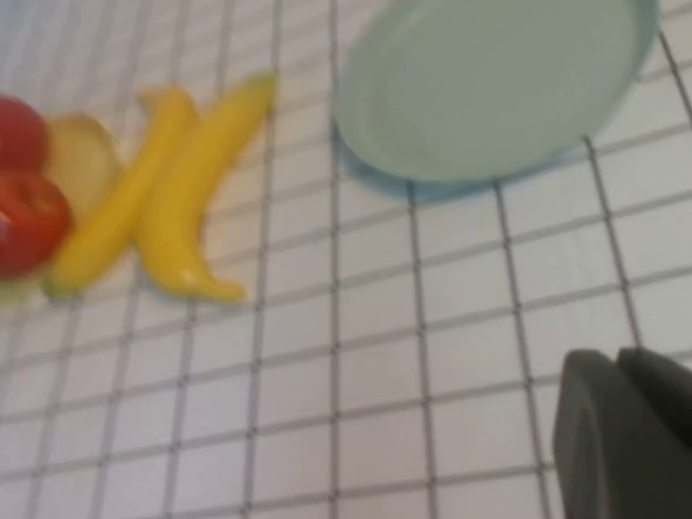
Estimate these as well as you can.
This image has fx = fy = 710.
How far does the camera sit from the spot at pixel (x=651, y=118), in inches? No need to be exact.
15 in.
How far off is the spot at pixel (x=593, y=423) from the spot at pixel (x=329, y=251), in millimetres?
335 mm.
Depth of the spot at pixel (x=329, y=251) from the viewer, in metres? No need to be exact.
0.42 m.
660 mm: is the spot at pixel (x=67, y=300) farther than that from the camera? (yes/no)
No.
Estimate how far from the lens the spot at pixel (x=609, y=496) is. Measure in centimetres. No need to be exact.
7 cm.
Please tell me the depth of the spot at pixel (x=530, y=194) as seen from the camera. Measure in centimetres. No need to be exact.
38 cm.
